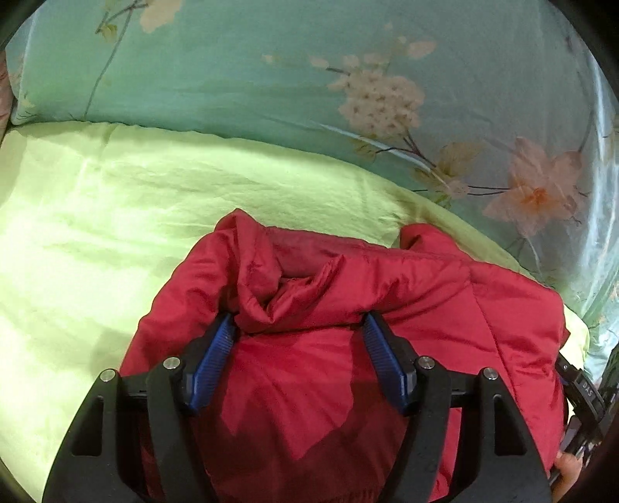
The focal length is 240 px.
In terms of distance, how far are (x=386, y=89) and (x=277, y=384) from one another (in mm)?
154

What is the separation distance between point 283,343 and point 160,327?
58 millimetres

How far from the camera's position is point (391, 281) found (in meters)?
0.107

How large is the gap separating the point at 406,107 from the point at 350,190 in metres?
0.061

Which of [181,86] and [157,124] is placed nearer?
[181,86]

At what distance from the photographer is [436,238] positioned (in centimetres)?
13.3

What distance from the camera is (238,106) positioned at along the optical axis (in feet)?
0.395

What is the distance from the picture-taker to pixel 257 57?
9.3cm

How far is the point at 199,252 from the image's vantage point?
0.106 m

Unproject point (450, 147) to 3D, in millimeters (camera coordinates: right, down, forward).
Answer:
(94, -65, 115)

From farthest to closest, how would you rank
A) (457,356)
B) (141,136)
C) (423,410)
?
(141,136)
(457,356)
(423,410)

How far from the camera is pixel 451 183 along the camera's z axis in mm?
138

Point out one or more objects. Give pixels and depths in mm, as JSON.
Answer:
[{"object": "red padded jacket", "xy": [426, 294], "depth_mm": 111}, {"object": "light green sheet", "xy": [116, 232], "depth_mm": 117}, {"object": "teal floral quilt", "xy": [232, 77], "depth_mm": 104}]

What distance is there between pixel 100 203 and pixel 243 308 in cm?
12.5

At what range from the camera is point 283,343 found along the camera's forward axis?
0.110m

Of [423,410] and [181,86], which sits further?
[181,86]

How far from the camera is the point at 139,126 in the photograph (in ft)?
0.437

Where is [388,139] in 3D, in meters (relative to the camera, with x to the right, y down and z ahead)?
(0.054, -0.068, 0.124)
